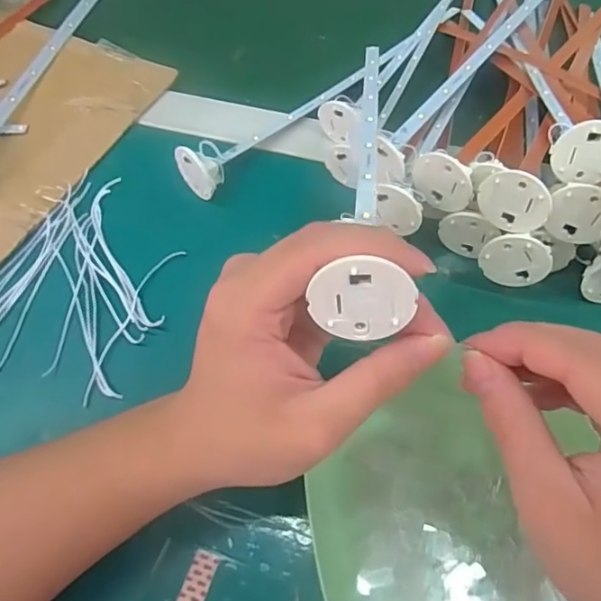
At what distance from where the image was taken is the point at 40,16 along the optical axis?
516mm

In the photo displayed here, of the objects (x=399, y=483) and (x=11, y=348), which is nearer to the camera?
(x=399, y=483)

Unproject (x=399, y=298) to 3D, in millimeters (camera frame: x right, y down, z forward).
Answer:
(35, -1, 193)

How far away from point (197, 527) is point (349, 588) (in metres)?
0.082

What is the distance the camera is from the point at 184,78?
44.6 centimetres

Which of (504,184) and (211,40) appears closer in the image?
(504,184)

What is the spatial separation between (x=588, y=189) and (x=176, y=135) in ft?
0.976

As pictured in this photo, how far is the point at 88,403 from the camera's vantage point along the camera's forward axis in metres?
0.334

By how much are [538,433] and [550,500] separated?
0.84 inches

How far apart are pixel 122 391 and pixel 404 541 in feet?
0.576

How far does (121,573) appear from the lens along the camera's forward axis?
297 mm

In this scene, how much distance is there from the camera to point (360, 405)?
0.681 ft

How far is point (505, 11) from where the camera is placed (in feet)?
1.376

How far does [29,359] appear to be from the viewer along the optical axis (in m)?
0.353

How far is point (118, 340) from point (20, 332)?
64 millimetres

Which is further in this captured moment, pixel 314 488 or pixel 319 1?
pixel 319 1

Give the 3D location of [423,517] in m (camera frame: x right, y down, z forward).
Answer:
(0.062, 0.106, 0.282)

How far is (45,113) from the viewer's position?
43.6 centimetres

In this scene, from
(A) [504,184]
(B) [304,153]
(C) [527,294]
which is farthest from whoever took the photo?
(B) [304,153]

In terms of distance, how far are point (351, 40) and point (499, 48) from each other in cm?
13.4

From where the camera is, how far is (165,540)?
301 millimetres

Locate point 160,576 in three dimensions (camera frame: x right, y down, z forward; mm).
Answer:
(-66, 132, 294)

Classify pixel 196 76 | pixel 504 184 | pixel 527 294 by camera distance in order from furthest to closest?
pixel 196 76, pixel 527 294, pixel 504 184
